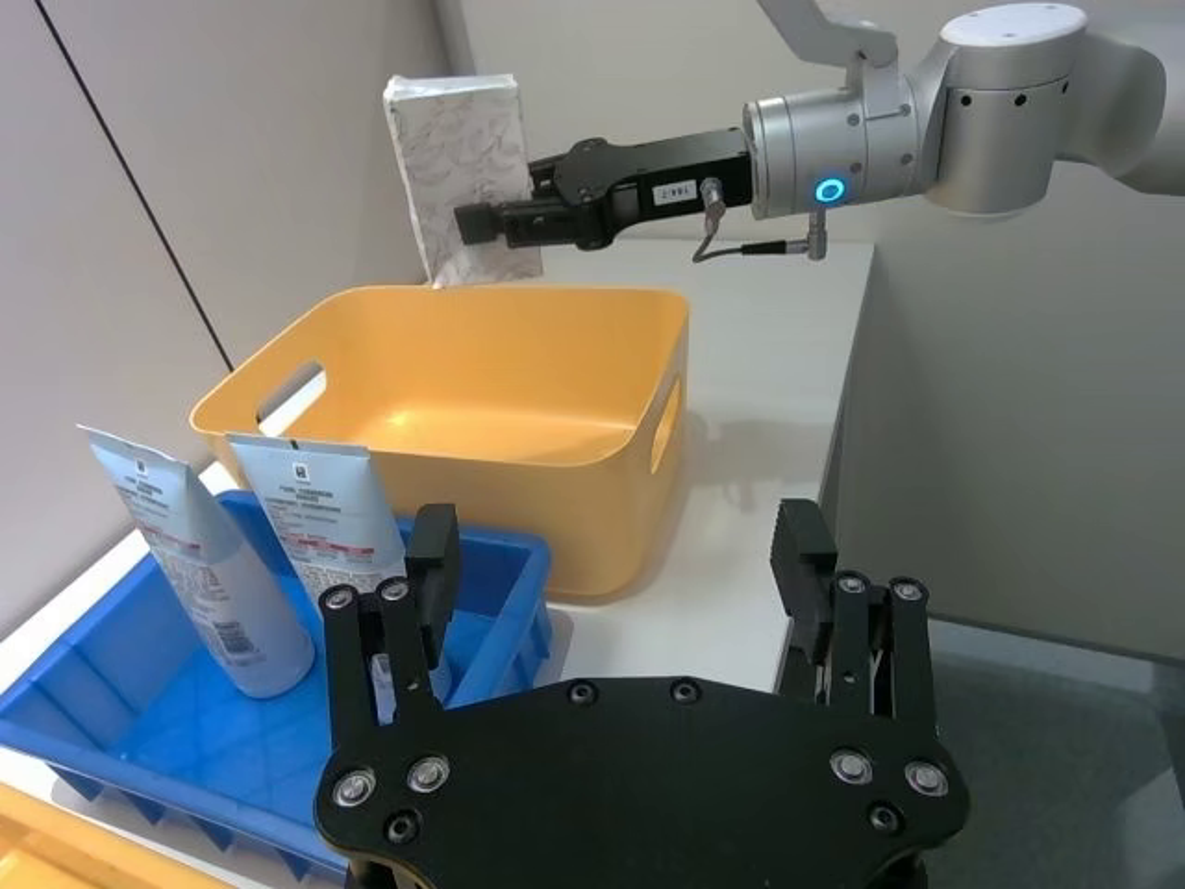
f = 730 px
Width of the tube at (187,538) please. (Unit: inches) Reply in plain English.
Around 1.7 inches, I'd say.

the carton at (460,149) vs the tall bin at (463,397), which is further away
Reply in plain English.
It would be the tall bin.

